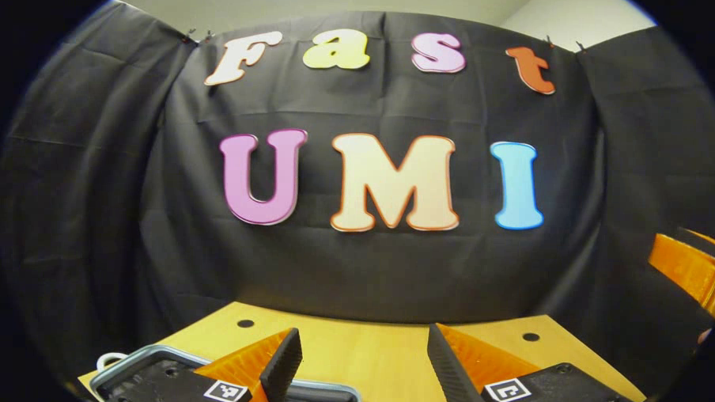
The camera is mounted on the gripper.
The spot at pixel (174, 263) is more remote from the camera than the bench at (375, 358) by 11.3 in.
The spot at pixel (300, 373) is at a depth of 16.1 in.
Comparing the spot at pixel (384, 293) and the spot at pixel (227, 368), the smaller distance from the camera belongs to the spot at pixel (227, 368).
